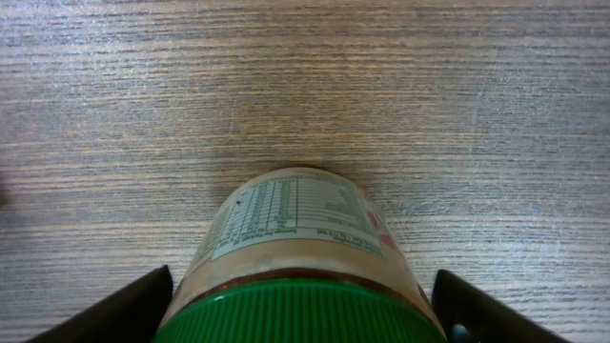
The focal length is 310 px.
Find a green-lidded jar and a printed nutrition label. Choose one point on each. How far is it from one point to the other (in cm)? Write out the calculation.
Green-lidded jar: pixel (299, 276), depth ≈ 6.2 cm
Printed nutrition label: pixel (293, 208), depth ≈ 8.5 cm
Difference in the image plane ≈ 1.1 cm
Depth difference = 8.5 - 6.2 = 2.3 cm
Straight-line distance = √(difference in the image plane² + depth difference²) = √(1.1² + 2.3²) = 2.5 cm
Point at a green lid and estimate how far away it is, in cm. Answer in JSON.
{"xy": [295, 311], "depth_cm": 5.7}
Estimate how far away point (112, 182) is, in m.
0.114
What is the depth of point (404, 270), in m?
0.079
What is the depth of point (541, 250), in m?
0.126
